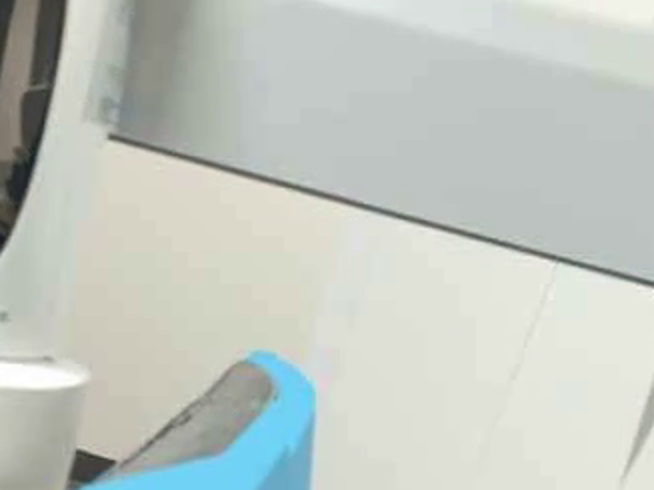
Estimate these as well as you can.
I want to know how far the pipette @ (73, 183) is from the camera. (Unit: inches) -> That's 6.5 in.
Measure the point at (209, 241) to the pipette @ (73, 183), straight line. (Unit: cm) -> My estimate is 87.2 cm.
